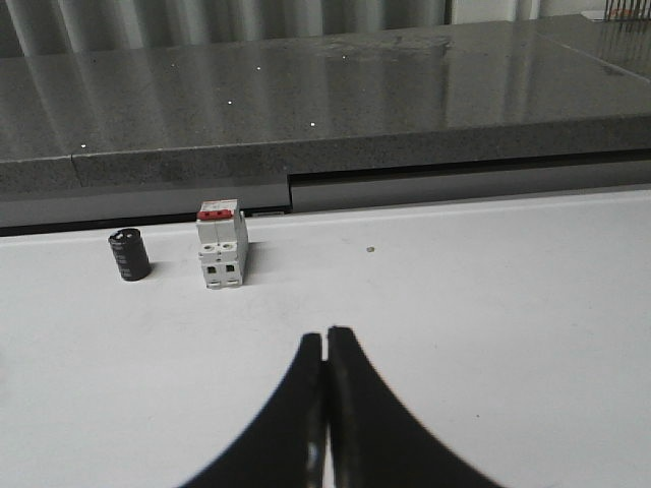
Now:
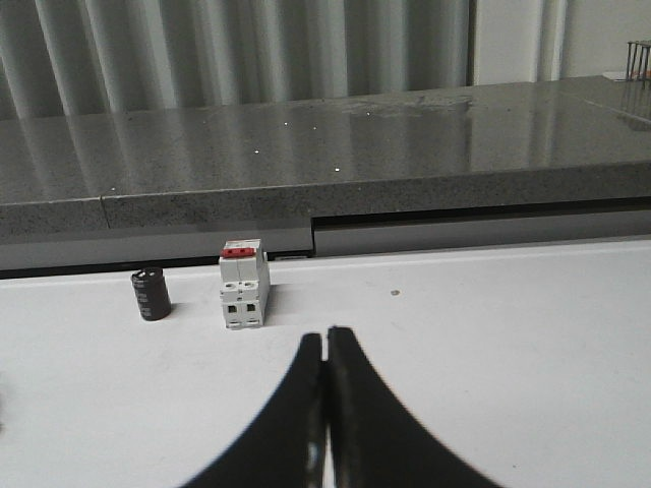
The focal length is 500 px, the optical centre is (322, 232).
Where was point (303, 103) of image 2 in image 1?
[276, 43]
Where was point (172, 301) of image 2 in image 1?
[151, 260]
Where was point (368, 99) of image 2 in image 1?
[344, 38]
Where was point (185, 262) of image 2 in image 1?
[161, 219]
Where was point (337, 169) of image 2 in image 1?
[312, 124]
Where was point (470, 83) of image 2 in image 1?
[448, 21]
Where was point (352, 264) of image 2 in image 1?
[328, 220]
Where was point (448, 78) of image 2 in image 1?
[425, 15]
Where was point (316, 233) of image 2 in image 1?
[293, 189]
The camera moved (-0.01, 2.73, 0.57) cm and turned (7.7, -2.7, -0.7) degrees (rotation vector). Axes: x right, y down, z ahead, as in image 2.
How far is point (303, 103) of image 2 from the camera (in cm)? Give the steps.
In image 1: (276, 43)
Lens distortion: small
With the camera's turn undone = (276, 43) rotated by (-7.7, 2.7, 0.7) degrees = (303, 117)
Parallax in y = 117 - 103 = 14 px
Pixels from centre = 117 - 232 = -115 px
Depth = (focal length * move down - pixels from centre * move ahead) / parallax = (500 * 2.73 - (-115) * 0.57) / 14 = (1365 - (-65.55)) / 14 = 1430.55 / 14 = 102.2 cm
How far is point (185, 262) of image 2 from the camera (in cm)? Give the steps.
In image 1: (161, 219)
Lens distortion: small
With the camera's turn undone = (161, 219) rotated by (-7.7, 2.7, 0.7) degrees = (186, 284)
Parallax in y = 284 - 262 = 22 px
Pixels from centre = 284 - 232 = 52 px
Depth = (focal length * move down - pixels from centre * move ahead) / parallax = (500 * 2.73 - 52 * 0.57) / 22 = (1365 - 29.64) / 22 = 1335.36 / 22 = 60.7 cm
